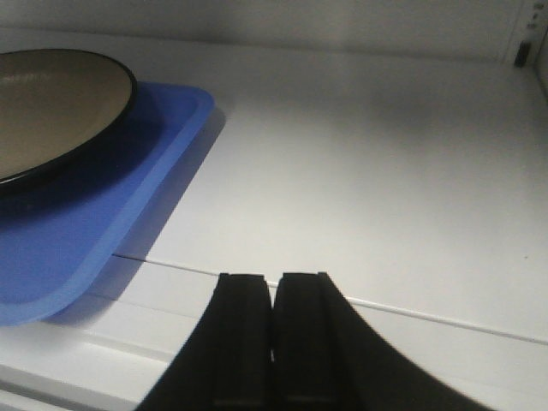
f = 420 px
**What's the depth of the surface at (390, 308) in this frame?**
26.3 centimetres

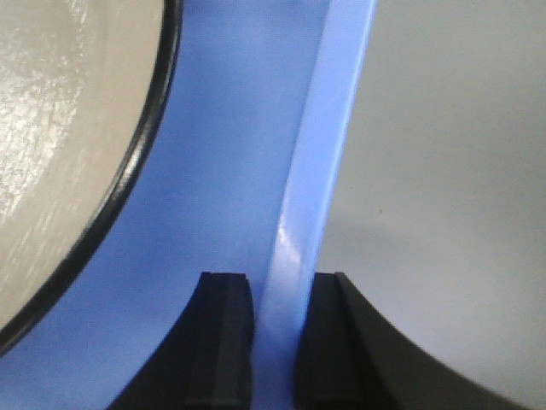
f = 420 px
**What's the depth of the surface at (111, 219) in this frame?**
9.7 centimetres

